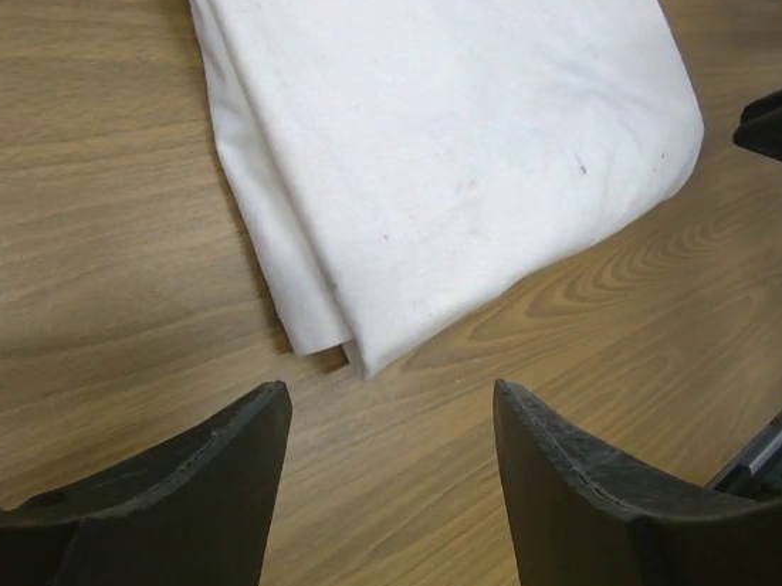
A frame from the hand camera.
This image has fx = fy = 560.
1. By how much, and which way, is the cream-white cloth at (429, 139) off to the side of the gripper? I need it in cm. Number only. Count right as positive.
1.3
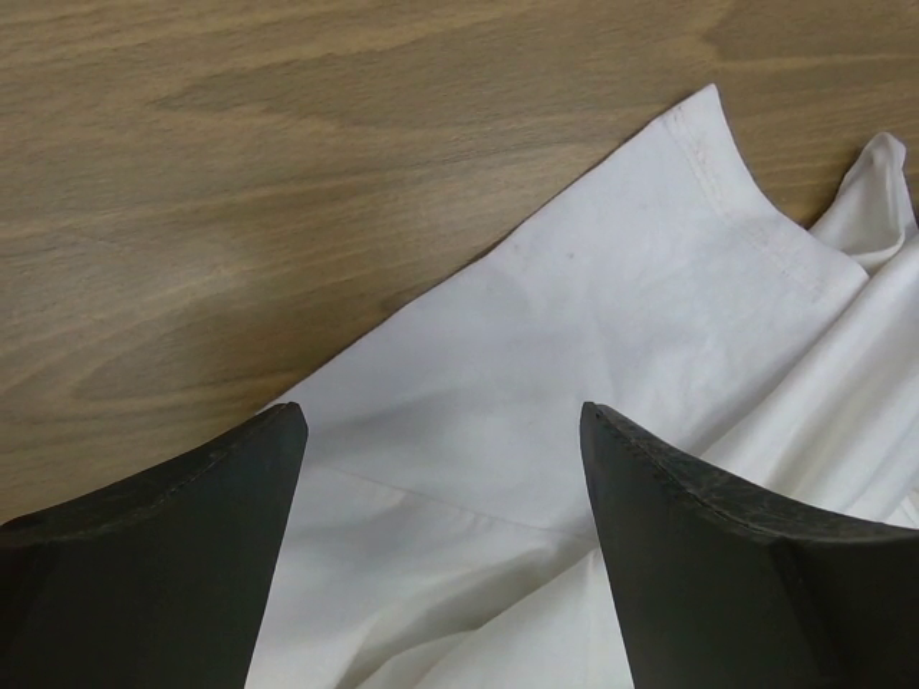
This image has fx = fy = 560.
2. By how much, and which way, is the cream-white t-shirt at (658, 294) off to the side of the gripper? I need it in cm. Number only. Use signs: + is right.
8.0
